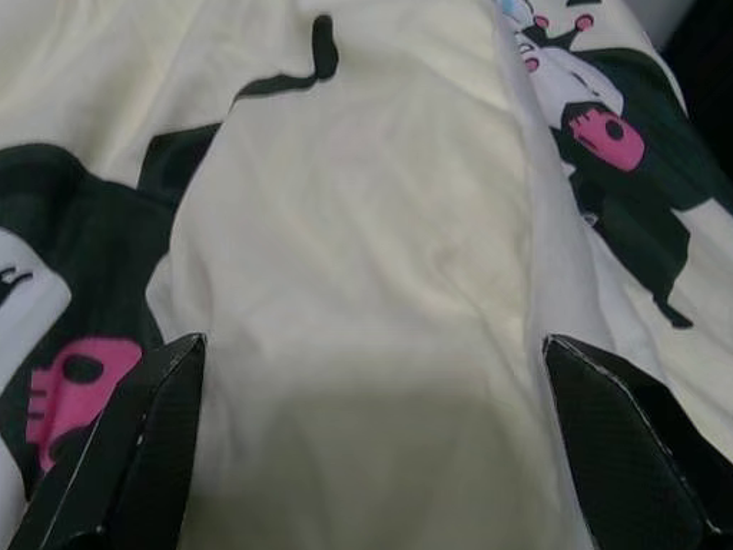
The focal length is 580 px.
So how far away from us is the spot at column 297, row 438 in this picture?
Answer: About 10.0 cm
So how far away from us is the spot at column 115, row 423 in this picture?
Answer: About 7.7 cm
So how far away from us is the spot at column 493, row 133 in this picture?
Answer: About 13.7 cm
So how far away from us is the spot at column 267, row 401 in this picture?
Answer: About 10.2 cm
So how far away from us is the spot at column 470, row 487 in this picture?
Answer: About 10.0 cm
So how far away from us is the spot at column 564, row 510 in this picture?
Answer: About 9.9 cm
